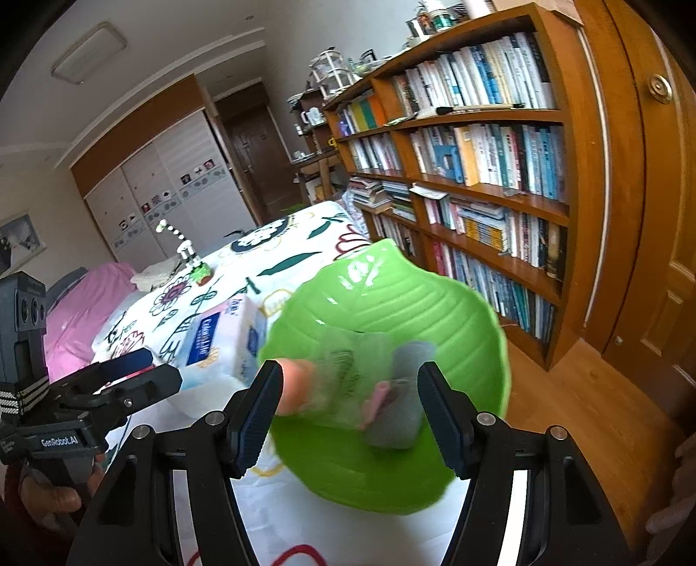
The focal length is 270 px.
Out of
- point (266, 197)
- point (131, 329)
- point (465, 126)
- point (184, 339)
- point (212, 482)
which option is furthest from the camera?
point (266, 197)

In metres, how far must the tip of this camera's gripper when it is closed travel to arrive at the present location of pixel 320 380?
0.05

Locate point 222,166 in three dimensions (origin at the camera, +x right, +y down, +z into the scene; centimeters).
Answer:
(-173.0, -176.7, 307.5)

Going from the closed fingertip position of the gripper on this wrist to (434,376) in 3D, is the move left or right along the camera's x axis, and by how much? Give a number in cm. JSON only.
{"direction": "right", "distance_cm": 3.3}

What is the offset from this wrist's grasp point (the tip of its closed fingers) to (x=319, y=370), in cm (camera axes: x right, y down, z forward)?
(-2.0, 1.4, 4.5)

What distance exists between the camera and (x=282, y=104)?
3377mm

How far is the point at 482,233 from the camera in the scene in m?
0.92

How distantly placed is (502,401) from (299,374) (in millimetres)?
119

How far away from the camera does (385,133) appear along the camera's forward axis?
118.5cm

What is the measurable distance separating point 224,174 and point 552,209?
373.2 centimetres

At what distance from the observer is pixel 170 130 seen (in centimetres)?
252.7

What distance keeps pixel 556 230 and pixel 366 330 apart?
0.69 metres

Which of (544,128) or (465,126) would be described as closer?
(544,128)

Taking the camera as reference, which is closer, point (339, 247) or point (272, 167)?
point (339, 247)

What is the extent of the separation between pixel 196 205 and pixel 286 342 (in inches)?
150.50

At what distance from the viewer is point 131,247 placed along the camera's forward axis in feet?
9.82

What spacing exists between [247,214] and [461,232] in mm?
3205

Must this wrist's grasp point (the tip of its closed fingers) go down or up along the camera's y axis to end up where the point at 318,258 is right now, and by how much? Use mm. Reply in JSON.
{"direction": "up", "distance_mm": 92}

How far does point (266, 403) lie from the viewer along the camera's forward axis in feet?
0.30

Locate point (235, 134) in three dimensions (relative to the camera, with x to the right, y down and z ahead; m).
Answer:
(-2.198, -3.132, 4.206)

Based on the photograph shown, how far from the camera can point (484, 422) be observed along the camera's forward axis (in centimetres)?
7.1

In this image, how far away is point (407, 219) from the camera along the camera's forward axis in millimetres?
1369

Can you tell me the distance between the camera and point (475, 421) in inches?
2.89

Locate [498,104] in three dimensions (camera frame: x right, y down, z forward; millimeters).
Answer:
(417, -528, 515)

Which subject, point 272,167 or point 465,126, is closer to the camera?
point 465,126

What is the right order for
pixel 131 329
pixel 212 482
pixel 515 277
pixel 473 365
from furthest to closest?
pixel 515 277, pixel 131 329, pixel 473 365, pixel 212 482

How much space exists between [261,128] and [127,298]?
4.40m
